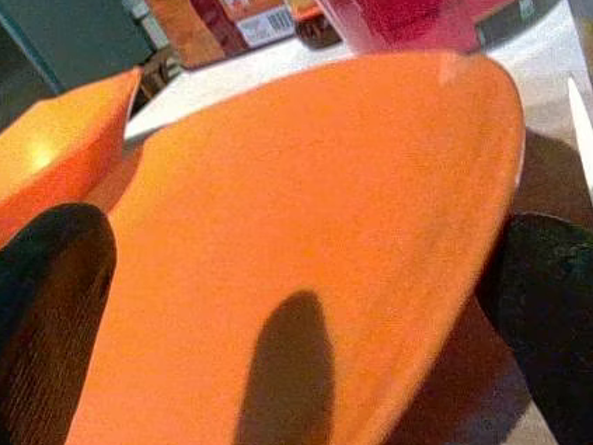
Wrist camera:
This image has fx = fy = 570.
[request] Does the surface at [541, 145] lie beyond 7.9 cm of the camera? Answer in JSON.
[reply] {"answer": true}
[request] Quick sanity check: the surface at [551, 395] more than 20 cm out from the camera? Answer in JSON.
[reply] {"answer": false}
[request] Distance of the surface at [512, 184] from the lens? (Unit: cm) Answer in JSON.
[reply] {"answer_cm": 9.9}
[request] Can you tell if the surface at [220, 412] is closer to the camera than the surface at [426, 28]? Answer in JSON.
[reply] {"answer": true}
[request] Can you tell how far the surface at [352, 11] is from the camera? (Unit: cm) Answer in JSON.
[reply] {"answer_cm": 25.4}
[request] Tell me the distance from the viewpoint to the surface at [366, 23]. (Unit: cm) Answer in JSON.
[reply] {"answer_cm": 25.5}
